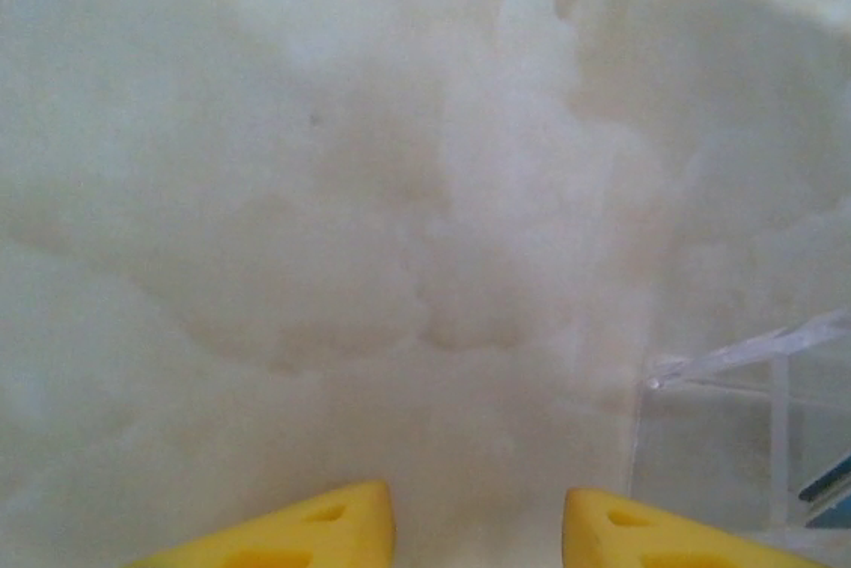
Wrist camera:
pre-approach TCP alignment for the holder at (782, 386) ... Right 2.5 inches; up 0.0 inches
